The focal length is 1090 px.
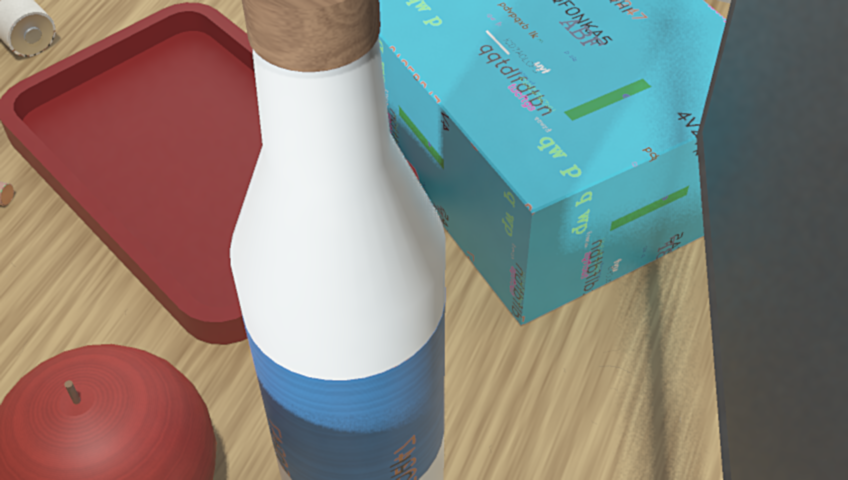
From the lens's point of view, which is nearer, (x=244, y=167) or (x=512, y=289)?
(x=512, y=289)

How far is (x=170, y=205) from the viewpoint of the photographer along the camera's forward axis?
0.495 m

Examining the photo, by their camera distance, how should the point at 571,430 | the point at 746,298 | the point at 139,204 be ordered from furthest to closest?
the point at 139,204 → the point at 571,430 → the point at 746,298

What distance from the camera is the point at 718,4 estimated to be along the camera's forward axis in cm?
58.9

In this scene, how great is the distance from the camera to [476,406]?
1.405ft

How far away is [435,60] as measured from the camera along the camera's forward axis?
1.483 feet

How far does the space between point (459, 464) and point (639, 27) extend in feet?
0.656

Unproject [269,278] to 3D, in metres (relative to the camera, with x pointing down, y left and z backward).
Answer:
(0.010, 0.040, -0.281)

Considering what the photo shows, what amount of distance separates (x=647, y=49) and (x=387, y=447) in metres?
0.215

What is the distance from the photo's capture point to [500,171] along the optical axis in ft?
1.347

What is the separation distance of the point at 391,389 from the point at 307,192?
0.247 feet

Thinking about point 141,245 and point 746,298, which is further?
point 141,245

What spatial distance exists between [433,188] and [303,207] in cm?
21.7

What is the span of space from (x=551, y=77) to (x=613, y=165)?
5.4 cm

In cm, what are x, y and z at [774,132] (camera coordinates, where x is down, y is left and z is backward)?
(-2.5, -8.1, -25.0)

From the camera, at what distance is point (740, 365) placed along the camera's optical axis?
267mm

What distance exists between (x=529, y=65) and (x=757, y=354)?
0.224 meters

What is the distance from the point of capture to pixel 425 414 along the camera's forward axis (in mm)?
338

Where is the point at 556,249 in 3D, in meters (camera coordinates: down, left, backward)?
(0.004, -0.052, -0.425)

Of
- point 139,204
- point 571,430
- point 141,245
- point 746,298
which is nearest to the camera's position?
point 746,298

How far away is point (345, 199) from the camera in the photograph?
26.5 cm

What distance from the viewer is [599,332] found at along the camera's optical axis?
451 millimetres
